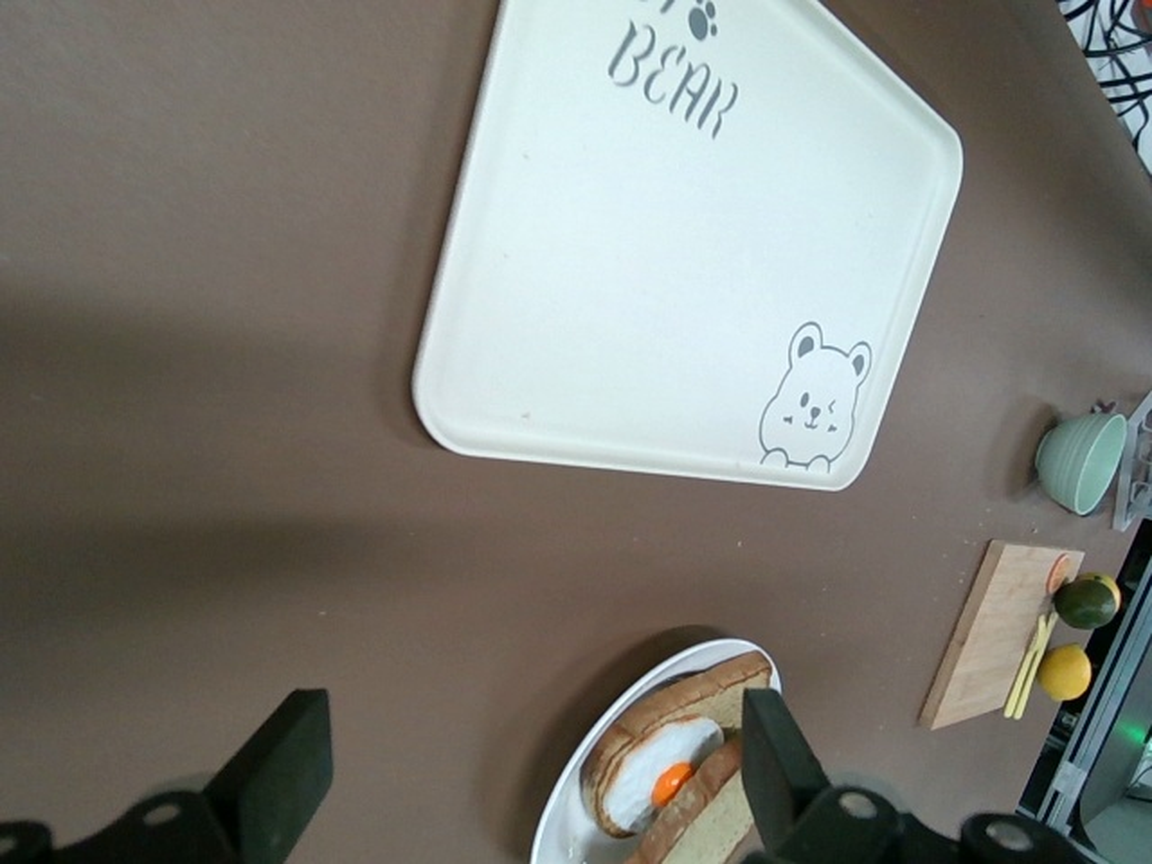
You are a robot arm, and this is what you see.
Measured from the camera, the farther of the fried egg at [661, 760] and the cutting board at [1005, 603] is the cutting board.
